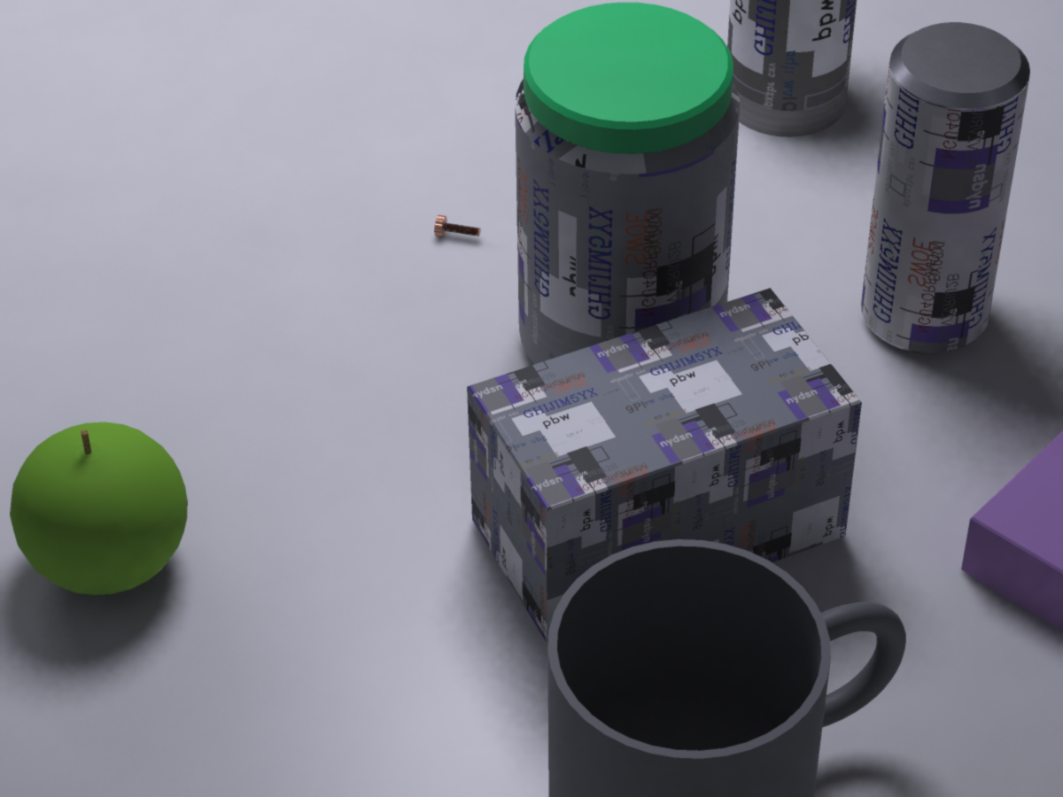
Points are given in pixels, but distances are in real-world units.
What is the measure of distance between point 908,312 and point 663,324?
128 millimetres

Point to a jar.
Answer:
(622,174)

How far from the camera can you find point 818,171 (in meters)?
1.07

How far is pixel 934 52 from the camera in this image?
912mm

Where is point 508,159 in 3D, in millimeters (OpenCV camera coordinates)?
(-10, -108, 1081)

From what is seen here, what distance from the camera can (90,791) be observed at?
83.5 centimetres

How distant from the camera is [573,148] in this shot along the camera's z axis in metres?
0.89

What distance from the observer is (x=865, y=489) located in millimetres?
934

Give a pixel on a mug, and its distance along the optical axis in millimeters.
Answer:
(699, 676), 853 millimeters

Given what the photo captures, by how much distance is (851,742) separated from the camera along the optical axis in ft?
2.78

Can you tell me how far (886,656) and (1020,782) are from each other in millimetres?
69

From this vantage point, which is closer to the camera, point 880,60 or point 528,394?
point 528,394

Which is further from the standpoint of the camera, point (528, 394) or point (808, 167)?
point (808, 167)

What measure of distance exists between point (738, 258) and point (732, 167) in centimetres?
12.1

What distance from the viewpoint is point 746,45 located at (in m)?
1.07

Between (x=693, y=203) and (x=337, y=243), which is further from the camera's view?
(x=337, y=243)

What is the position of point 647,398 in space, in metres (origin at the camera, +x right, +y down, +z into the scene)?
(0.042, 0.000, 0.866)

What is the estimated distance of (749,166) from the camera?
107.6 cm

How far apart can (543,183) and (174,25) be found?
324mm
